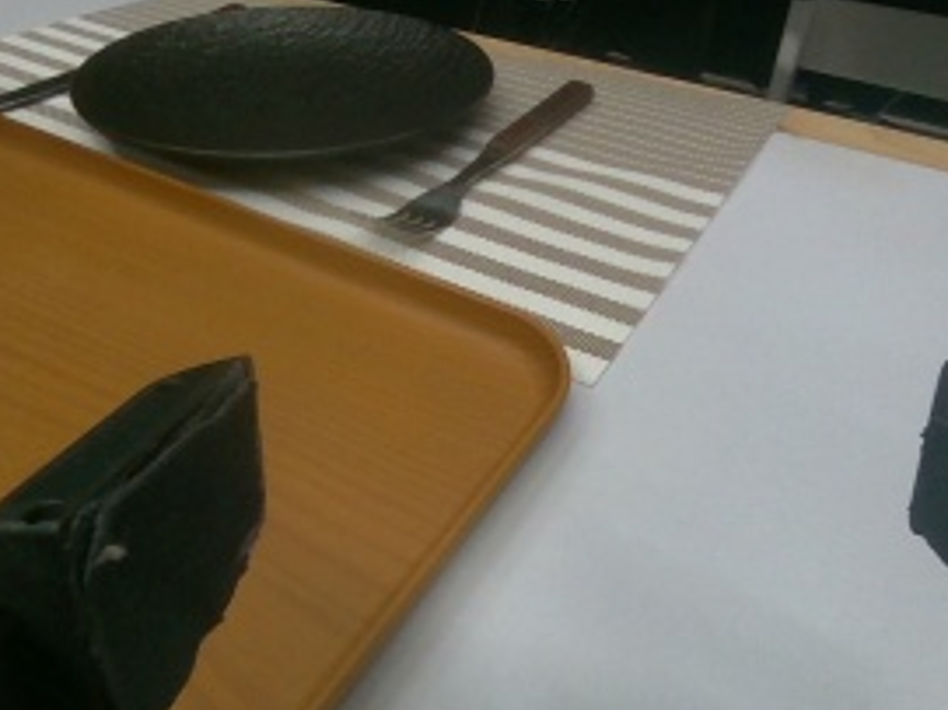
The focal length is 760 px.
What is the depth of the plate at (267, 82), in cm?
37.4
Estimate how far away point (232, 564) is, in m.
0.08
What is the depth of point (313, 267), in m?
0.29
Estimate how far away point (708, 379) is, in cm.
25.5
